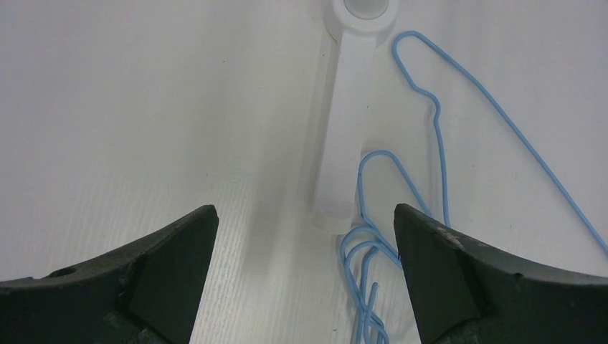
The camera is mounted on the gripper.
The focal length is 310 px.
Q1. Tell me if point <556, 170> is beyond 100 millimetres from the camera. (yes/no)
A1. yes

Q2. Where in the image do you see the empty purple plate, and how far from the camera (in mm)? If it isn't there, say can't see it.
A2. can't see it

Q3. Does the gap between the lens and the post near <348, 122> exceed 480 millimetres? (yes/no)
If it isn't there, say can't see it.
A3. no

